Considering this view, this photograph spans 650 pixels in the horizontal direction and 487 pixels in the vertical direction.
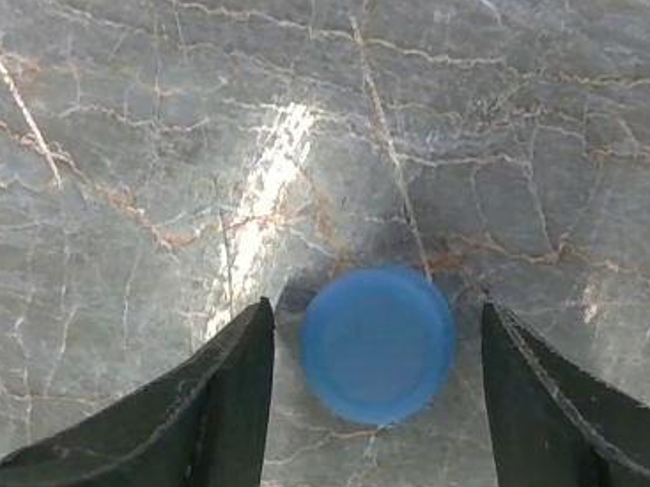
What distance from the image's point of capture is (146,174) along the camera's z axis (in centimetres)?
16.2

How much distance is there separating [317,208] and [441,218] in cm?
2.8

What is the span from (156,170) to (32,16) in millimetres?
45

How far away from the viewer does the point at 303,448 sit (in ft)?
0.54

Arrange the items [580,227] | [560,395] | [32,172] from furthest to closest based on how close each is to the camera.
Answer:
[32,172] → [580,227] → [560,395]

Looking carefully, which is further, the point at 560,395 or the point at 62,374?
the point at 62,374

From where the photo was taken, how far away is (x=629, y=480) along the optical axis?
6.0 centimetres

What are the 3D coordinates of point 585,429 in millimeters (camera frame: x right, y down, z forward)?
(31, 22, 80)

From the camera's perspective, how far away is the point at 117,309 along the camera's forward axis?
169mm

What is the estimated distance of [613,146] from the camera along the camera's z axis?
13.9cm

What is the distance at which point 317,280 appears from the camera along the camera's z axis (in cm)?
15.7

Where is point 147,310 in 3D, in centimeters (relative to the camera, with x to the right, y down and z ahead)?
(-4.1, 1.6, 16.7)

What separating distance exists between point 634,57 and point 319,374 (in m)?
0.09

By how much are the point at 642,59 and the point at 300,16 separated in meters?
0.07

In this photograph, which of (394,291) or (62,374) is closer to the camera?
(394,291)

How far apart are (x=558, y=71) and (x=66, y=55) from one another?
0.11 metres

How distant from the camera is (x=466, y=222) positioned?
14.8 cm

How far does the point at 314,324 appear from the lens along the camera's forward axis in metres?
0.15

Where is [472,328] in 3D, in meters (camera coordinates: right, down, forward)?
(0.033, 0.019, 0.151)

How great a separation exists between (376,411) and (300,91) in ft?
0.23

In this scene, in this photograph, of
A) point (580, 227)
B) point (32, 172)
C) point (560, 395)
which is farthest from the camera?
point (32, 172)

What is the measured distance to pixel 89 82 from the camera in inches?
6.36
